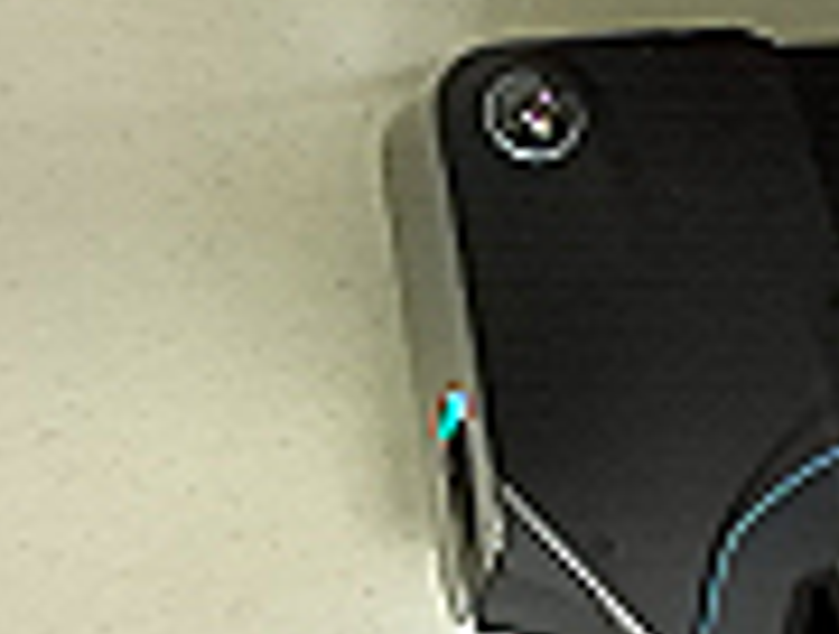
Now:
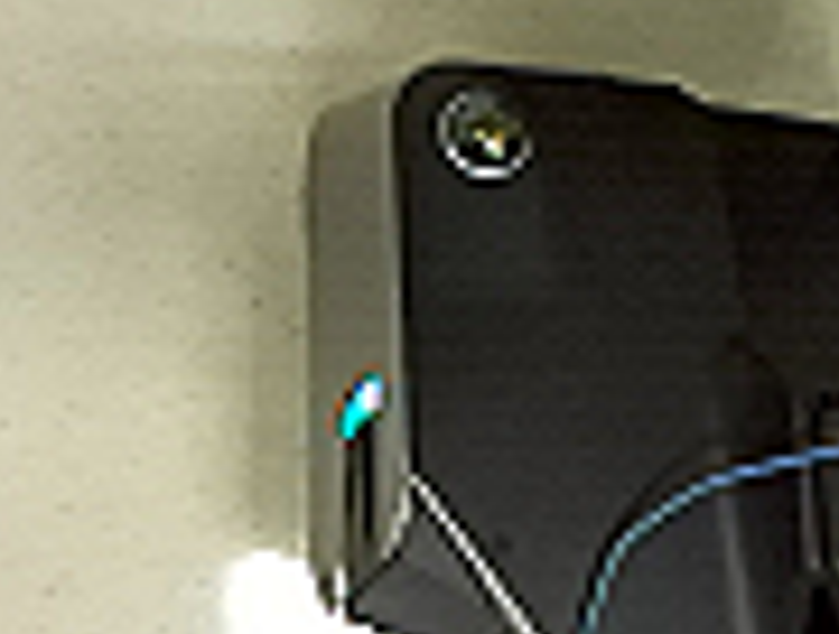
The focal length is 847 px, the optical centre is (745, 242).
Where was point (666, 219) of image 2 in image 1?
[743, 173]
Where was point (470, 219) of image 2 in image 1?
[528, 206]
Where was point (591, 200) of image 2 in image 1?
[658, 166]
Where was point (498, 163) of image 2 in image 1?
[549, 143]
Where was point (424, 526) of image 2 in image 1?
[520, 537]
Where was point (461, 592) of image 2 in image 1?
[573, 598]
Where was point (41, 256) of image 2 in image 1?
[179, 301]
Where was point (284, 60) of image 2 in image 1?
[365, 75]
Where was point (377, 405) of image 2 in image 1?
[463, 419]
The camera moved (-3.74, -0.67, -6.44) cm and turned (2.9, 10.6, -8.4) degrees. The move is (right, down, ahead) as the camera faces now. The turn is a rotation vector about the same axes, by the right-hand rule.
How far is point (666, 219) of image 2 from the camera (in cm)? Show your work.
In image 1: (743, 173)
Lens distortion: small
With the camera's turn undone = (743, 173) rotated by (-2.9, -10.6, 8.4) degrees = (592, 204)
Parallax in x = 592 − 666 = -74 px
Pixels from centre = 592 − 745 = -153 px
Depth = (focal length × move right − pixels from centre × move ahead) / parallax = (847 × (-3.74) − (-153) × (-6.44)) / (-74) = (-3167.78 − 985.32) / (-74) = -4153.1 / (-74) = 56.1 cm
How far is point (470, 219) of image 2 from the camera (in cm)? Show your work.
In image 1: (528, 206)
Lens distortion: small
With the camera's turn undone = (528, 206) rotated by (-2.9, -10.6, 8.4) degrees = (357, 203)
Parallax in x = 357 − 470 = -113 px
Pixels from centre = 357 − 745 = -388 px
Depth = (focal length × move right − pixels from centre × move ahead) / parallax = (847 × (-3.74) − (-388) × (-6.44)) / (-113) = (-3167.78 − 2498.72) / (-113) = -5666.5 / (-113) = 50.1 cm
